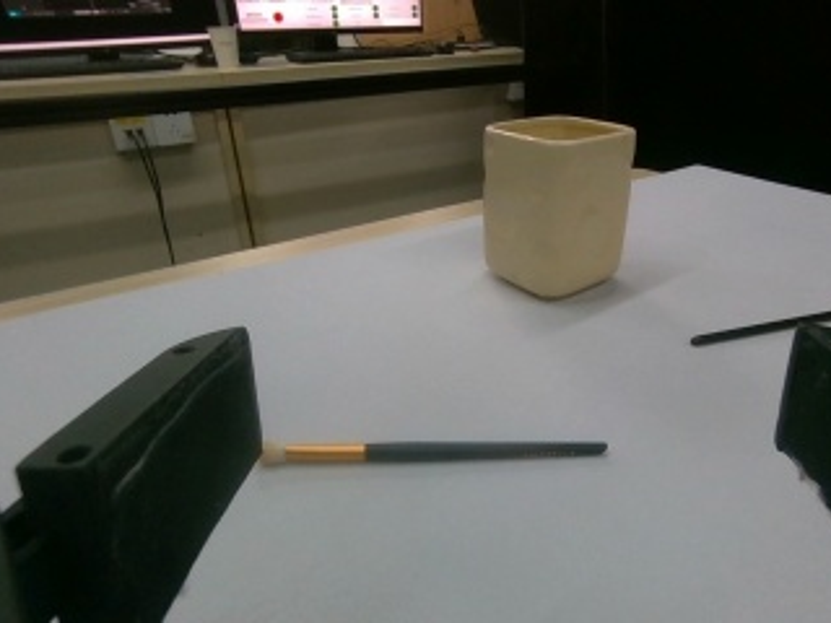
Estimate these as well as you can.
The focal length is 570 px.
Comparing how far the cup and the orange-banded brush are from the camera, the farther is the cup.
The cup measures 9.9 centimeters across.
